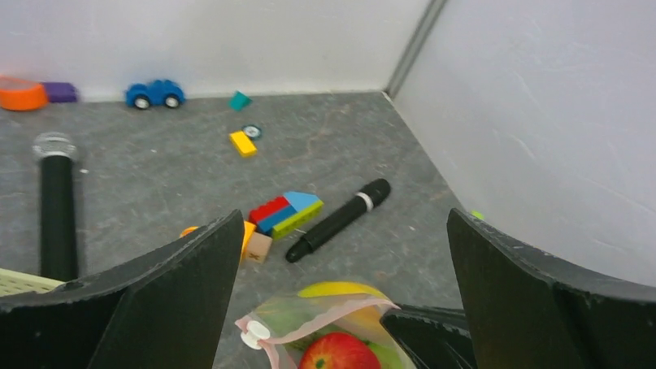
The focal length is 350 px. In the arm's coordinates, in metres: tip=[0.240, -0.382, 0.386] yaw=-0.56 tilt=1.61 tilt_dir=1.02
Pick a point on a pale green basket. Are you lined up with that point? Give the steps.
Pale green basket: at (18, 283)
Going straight down, the gripper lands at: (288, 311)
Gap right in the picture ≈ -0.237 m
Gap up in the picture ≈ 0.066 m
Picture right, in the arm's axes = (cos(yaw), sin(yaw)) = (cos(-0.56), sin(-0.56)) = (0.847, -0.531)
Picture up, in the arm's axes = (-sin(yaw), cos(yaw)) = (0.531, 0.847)
Move = gap right * picture right + gap up * picture up = -0.237 * (0.847, -0.531) + 0.066 * (0.531, 0.847) = (-0.166, 0.182) m
New position = tip + move = (0.240, -0.382) + (-0.166, 0.182) = (0.074, -0.200) m
Length of the move = sqrt((-0.166)^2 + 0.182^2) = 0.246 m
Lined up (within 0.02 m)? 0.246 >= 0.02, so no
